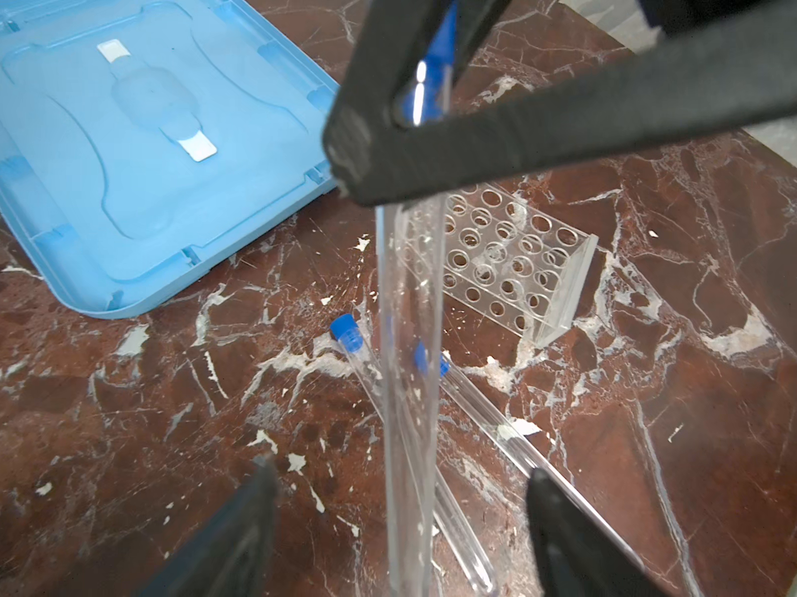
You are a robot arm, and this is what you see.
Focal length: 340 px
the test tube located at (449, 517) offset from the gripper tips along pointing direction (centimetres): 5
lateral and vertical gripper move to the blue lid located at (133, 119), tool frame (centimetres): 21 to the left; 9 up
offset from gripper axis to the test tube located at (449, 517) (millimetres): 29 to the right; 97 down
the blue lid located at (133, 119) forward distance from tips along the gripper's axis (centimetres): 24
